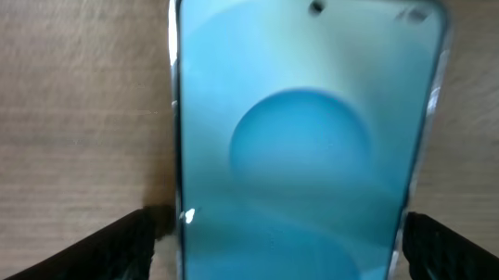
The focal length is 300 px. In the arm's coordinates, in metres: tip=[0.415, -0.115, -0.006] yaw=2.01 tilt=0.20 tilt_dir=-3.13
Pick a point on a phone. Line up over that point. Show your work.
Phone: pixel (307, 63)
Spot straight below the gripper: (281, 227)
Gap right in the image ≈ 0.007 m
Gap up in the image ≈ 0.052 m
Image right, in the arm's axes = (cos(yaw), sin(yaw)) = (cos(2.01), sin(2.01)) = (-0.425, 0.905)
Image up, in the arm's axes = (-sin(yaw), cos(yaw)) = (-0.905, -0.425)
Move = gap right * image right + gap up * image up = 0.007 * (-0.425, 0.905) + 0.052 * (-0.905, -0.425) = (-0.050, -0.016) m
Goal = tip + move = (0.415, -0.115) + (-0.050, -0.016) = (0.365, -0.131) m
Distance to move = sqrt((-0.050)^2 + (-0.016)^2) = 0.052 m
Lined up before moving (within 0.02 m)? 0.052 >= 0.02, so no
